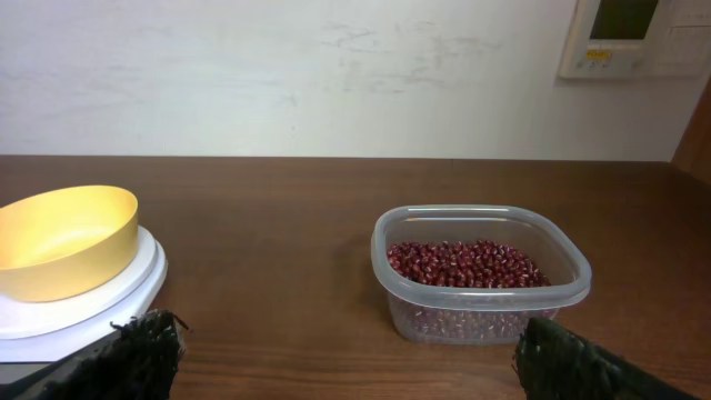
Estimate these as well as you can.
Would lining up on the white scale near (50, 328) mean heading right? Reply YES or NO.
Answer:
NO
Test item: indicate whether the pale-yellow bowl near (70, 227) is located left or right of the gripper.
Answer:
Left
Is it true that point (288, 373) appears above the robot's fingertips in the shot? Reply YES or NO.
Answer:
NO
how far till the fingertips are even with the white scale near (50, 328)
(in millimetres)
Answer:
128 mm
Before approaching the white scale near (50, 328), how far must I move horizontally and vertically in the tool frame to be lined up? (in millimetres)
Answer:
Left: 225 mm, down: 126 mm
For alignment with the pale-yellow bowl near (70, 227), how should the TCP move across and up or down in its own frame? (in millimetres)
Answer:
Left: 271 mm, down: 95 mm
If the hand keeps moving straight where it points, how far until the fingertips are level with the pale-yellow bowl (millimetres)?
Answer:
225 mm
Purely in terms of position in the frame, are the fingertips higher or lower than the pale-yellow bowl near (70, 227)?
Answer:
Lower
